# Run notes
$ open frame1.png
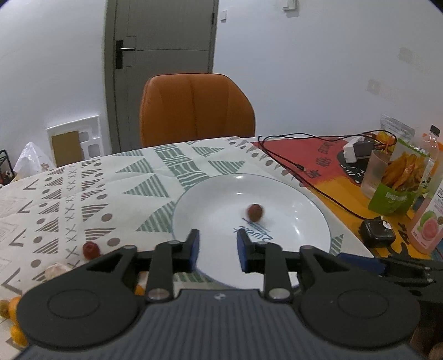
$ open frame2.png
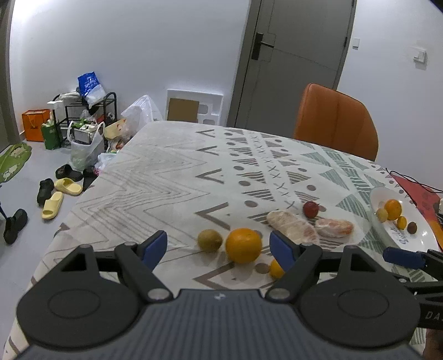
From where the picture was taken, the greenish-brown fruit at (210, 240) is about 202 mm away.
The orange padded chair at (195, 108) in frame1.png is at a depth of 756 mm.
